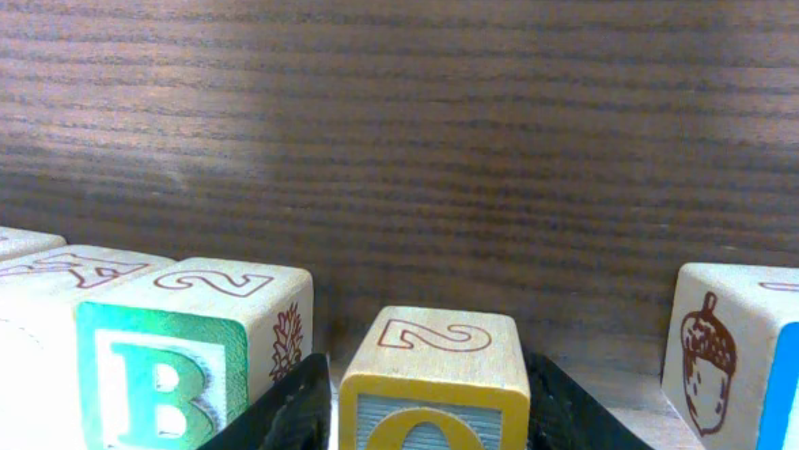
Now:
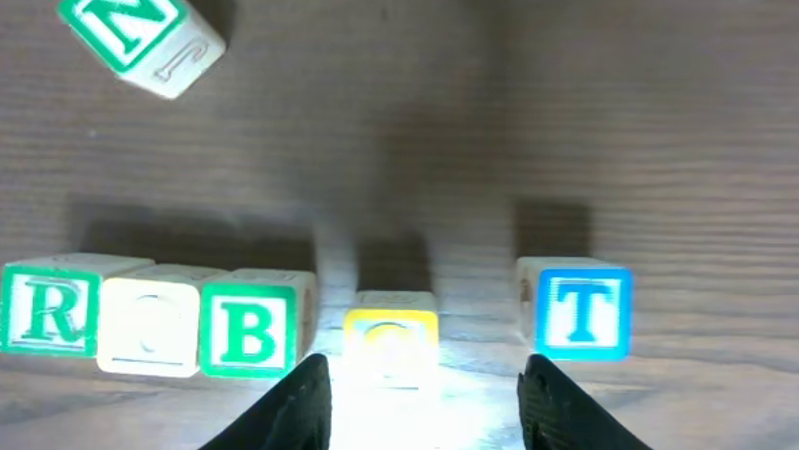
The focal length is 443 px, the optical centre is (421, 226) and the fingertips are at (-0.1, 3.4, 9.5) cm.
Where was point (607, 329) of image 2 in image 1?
out of view
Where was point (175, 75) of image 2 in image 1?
out of view
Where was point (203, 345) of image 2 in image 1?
[87, 413]
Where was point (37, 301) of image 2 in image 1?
out of view
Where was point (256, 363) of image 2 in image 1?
out of view
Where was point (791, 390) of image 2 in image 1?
out of view
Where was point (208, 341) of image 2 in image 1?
[95, 408]
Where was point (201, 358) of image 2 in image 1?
[88, 433]
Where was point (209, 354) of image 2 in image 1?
[99, 429]
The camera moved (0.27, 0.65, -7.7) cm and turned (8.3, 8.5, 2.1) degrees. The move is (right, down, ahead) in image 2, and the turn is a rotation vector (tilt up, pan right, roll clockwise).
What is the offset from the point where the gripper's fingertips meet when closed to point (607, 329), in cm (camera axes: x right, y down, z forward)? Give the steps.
In image 1: out of view, so can't triangulate
Depth ~ 14.2 cm
Right of the camera = (x - centre x) * depth / focal length = (607 - 421) * 14.2 / 443 = 6.0 cm
Down from the camera = (y - centre y) * depth / focal length = (329 - 226) * 14.2 / 443 = 3.3 cm
From the fingertips = (right, down, depth) - fingertips = (6.0, 3.3, 14.2) - (-0.1, 3.4, 9.5) = (6.1, -0.1, 4.7) cm
Would the fingertips close on that exact spot? no
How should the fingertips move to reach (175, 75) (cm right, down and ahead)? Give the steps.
In image 1: out of view, so can't triangulate
Depth ~ 15.0 cm
Right of the camera = (x - centre x) * depth / focal length = (175 - 421) * 15.0 / 443 = -8.3 cm
Down from the camera = (y - centre y) * depth / focal length = (75 - 226) * 15.0 / 443 = -5.1 cm
From the fingertips = (right, down, depth) - fingertips = (-8.3, -5.1, 15.0) - (-0.1, 3.4, 9.5) = (-8.2, -8.5, 5.5) cm
Would the fingertips close on that exact spot? no
